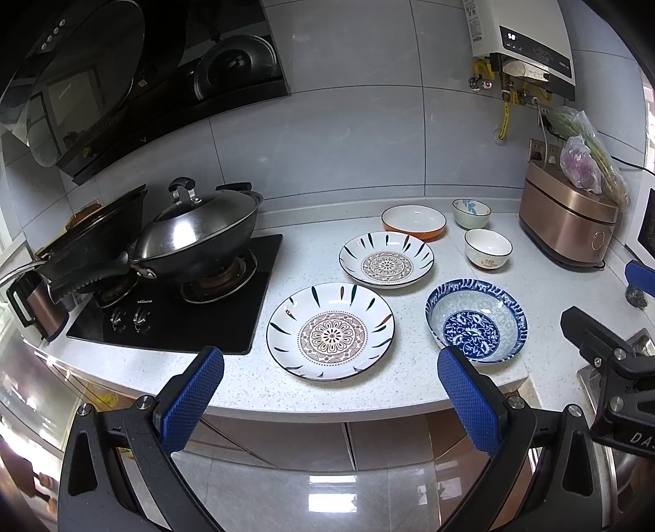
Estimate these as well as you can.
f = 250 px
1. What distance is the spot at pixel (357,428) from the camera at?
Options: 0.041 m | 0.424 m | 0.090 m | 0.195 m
0.424 m
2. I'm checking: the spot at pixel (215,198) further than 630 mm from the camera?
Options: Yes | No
No
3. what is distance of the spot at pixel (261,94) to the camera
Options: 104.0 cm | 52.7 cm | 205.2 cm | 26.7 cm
52.7 cm
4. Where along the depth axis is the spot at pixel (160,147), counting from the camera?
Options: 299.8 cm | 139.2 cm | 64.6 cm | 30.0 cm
64.6 cm
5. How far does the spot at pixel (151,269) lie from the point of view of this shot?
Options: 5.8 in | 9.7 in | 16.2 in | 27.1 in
16.2 in
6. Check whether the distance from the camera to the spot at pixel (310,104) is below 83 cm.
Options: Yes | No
Yes
